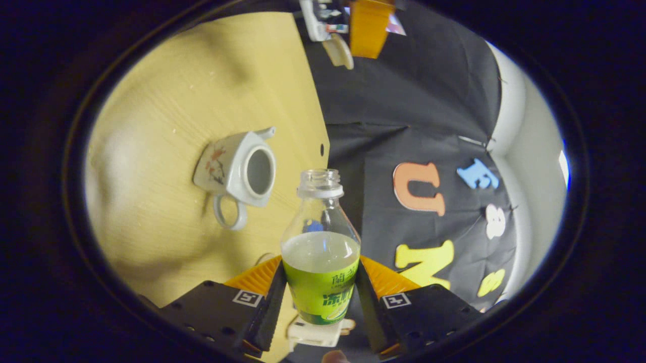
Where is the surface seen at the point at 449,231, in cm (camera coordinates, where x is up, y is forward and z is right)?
(-25.5, 58.7, 61.4)

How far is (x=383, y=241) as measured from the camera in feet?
1.988

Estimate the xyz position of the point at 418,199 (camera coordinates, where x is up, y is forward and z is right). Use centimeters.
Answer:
(-8.1, 69.9, 46.5)

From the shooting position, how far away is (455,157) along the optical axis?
2.787 feet

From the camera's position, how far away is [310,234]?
0.101 meters

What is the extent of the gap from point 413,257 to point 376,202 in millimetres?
333

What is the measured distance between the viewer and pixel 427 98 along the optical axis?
0.759 meters

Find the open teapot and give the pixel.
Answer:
(237, 171)

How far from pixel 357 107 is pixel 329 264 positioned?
1.049 metres

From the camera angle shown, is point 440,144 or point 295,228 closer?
point 295,228

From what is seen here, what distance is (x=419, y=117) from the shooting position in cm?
90.6

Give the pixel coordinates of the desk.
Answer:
(166, 91)

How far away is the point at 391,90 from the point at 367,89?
158 mm

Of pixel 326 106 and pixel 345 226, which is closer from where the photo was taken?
pixel 345 226

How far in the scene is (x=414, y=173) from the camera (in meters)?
0.788

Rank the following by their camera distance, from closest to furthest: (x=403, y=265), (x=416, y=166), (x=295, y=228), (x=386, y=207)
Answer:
1. (x=295, y=228)
2. (x=403, y=265)
3. (x=386, y=207)
4. (x=416, y=166)

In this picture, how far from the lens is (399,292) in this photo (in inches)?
2.73

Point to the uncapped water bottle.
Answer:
[321,262]

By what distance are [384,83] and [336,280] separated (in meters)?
1.083

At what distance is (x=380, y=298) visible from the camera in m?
0.064
